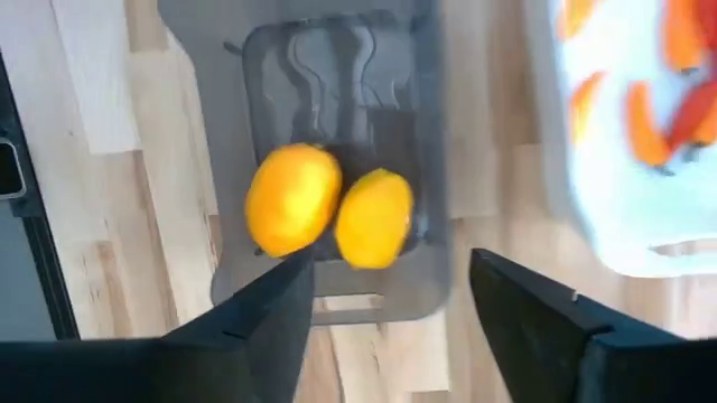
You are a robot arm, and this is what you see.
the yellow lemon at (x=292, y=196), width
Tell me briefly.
The breadth of the yellow lemon at (x=292, y=196) is about 54 millimeters.
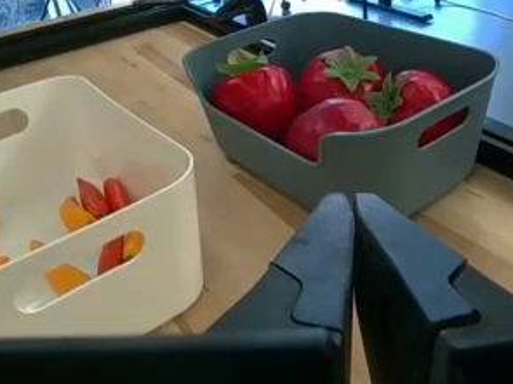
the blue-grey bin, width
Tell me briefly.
The breadth of the blue-grey bin is about 210 millimeters.
